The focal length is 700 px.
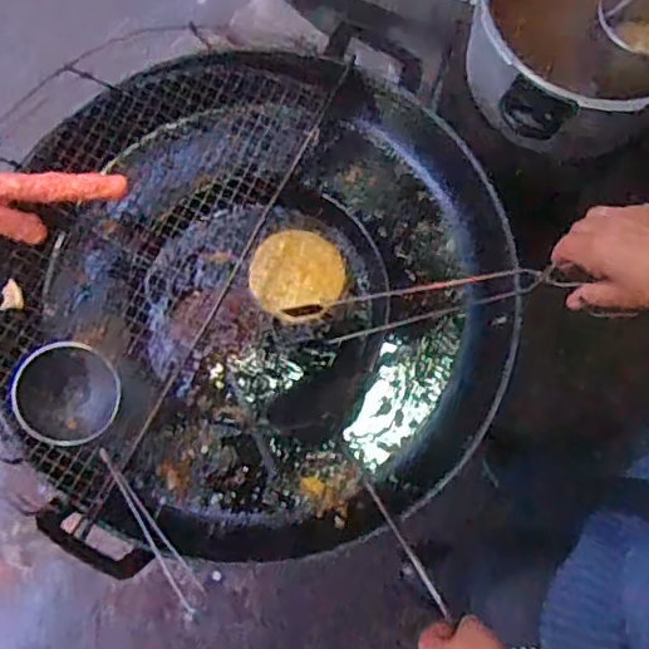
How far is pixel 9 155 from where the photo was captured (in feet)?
2.483

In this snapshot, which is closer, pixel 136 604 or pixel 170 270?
pixel 170 270

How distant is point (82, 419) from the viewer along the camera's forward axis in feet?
2.342

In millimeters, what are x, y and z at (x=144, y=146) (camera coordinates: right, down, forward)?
(-205, -204, 793)

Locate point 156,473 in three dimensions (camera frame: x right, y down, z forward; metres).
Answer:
(-0.176, 0.156, 0.732)

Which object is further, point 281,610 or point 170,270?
point 281,610

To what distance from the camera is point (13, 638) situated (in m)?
1.198

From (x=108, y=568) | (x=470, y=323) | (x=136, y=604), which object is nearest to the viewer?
(x=108, y=568)

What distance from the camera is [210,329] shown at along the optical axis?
0.795m

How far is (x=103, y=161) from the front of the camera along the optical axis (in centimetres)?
78.7

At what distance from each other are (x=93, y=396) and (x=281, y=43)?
1.047 meters

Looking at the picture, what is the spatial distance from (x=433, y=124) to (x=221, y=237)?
274 mm

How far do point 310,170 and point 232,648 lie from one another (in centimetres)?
91.0

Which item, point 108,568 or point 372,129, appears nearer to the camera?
point 108,568

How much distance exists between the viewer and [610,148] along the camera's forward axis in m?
0.868

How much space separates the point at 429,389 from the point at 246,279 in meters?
0.244

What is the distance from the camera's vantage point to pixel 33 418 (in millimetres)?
705

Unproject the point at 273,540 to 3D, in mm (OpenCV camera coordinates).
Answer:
(-52, 219, 710)

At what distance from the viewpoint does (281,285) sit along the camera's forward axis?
0.800 metres

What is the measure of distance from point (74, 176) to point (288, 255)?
0.809 ft

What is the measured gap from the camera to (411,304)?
0.781 metres

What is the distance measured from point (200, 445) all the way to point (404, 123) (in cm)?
42.4

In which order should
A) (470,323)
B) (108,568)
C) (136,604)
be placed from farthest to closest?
(136,604), (470,323), (108,568)
